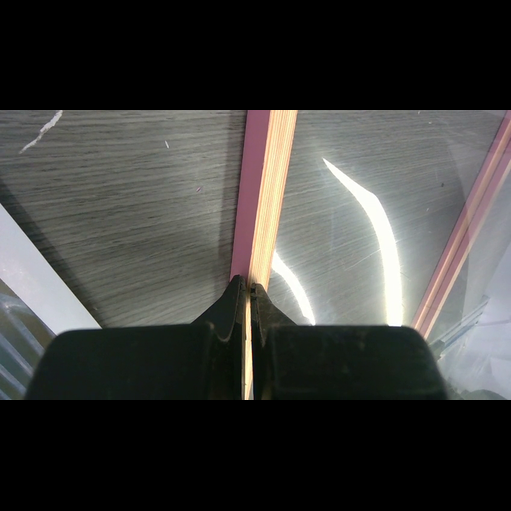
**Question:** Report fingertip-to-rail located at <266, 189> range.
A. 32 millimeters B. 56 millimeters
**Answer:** B

